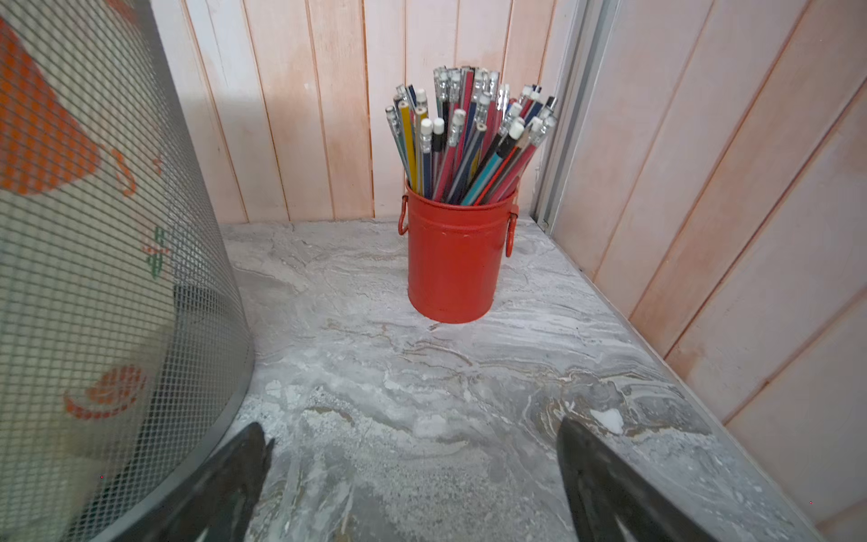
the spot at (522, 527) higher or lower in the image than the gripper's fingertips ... lower
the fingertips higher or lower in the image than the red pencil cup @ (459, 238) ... lower
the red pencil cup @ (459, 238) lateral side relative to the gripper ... right
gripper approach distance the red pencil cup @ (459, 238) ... 16.9 cm
